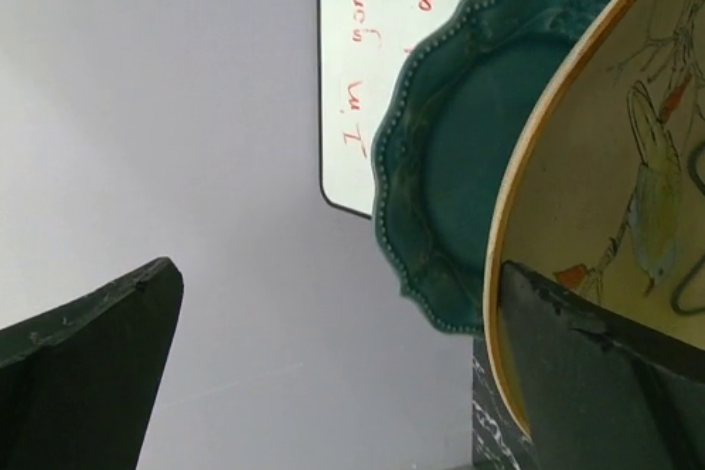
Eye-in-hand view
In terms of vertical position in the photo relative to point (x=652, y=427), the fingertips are further up.
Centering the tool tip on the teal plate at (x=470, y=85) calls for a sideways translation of 6 centimeters to the right.
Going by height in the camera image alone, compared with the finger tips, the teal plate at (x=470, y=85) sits higher.
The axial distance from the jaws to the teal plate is 14 centimeters.
